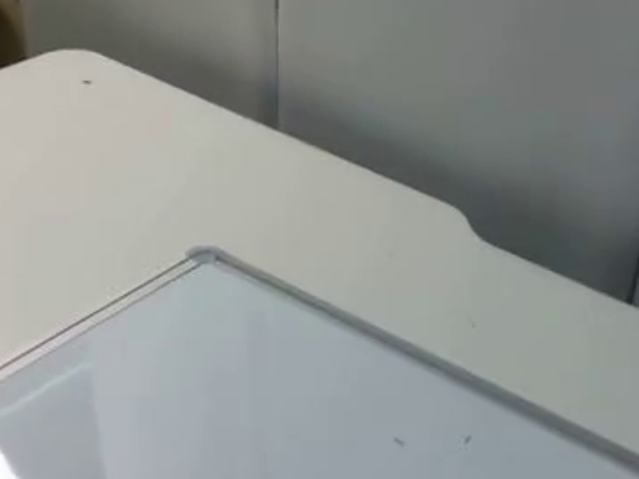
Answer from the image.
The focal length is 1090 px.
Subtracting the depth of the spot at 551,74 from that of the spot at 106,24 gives 35 cm.
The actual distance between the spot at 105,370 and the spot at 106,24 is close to 59 cm.
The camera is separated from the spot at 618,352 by 76 cm.
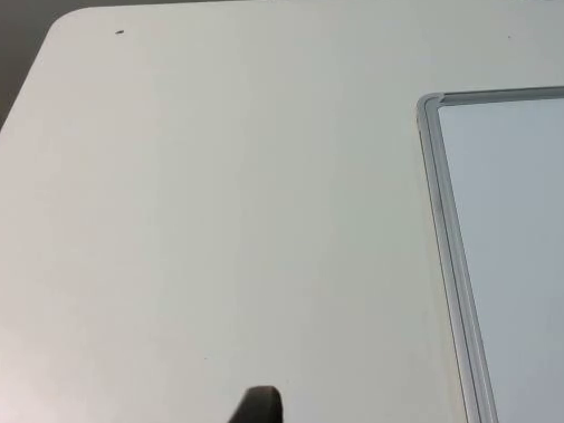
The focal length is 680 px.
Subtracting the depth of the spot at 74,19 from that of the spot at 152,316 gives -29 cm.
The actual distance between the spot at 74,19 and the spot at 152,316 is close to 43 cm.
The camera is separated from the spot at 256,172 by 57 cm.
